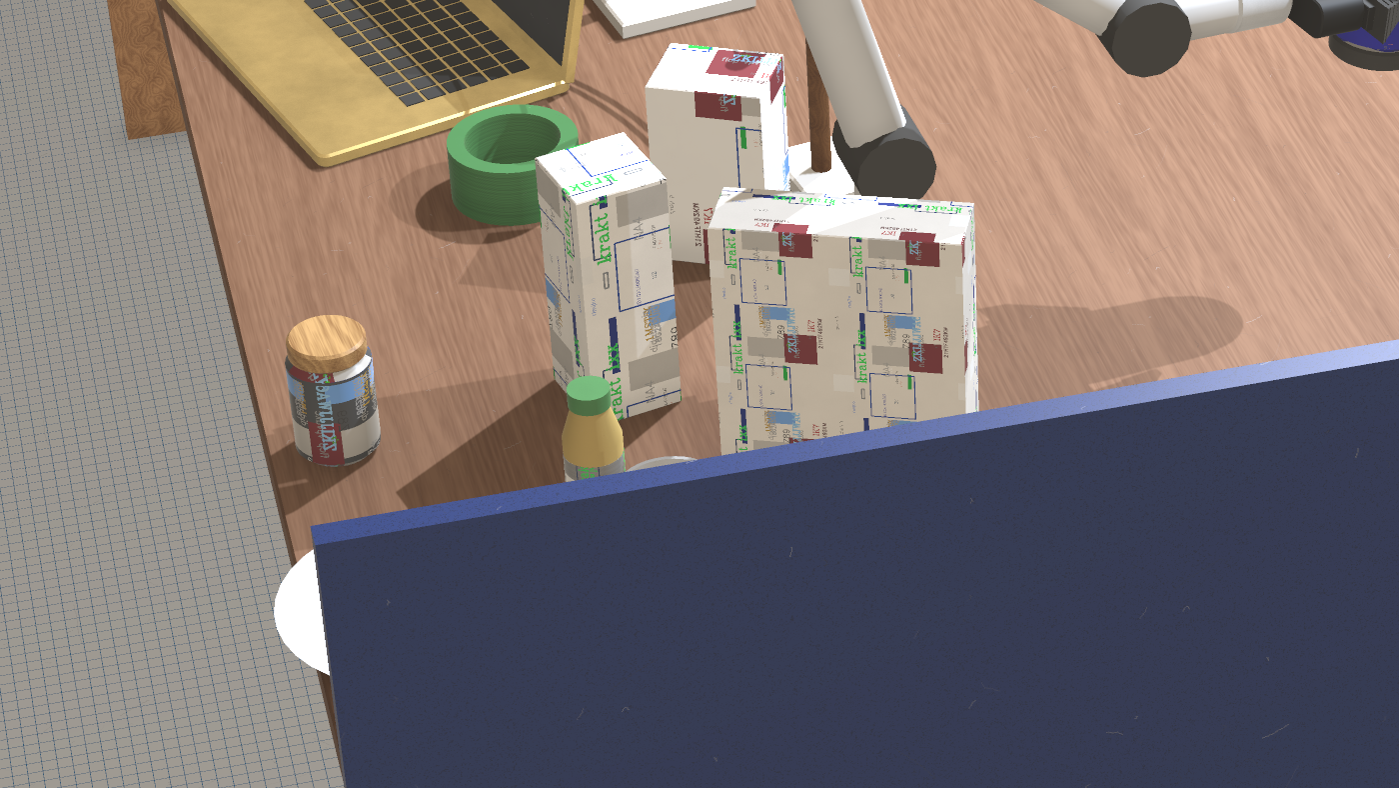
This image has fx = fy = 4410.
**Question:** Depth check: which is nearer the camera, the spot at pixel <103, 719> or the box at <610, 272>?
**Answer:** the box at <610, 272>

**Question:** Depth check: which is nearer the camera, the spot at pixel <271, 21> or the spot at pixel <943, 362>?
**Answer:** the spot at pixel <943, 362>

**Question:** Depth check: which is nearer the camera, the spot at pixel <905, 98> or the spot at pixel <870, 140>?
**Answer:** the spot at pixel <870, 140>

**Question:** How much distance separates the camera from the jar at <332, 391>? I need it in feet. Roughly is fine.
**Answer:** 10 feet

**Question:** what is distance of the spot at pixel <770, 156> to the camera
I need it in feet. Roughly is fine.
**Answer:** 11 feet

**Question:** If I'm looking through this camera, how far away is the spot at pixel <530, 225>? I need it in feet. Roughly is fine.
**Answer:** 11 feet

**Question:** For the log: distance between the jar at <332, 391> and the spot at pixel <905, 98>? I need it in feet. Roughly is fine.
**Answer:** 2 feet

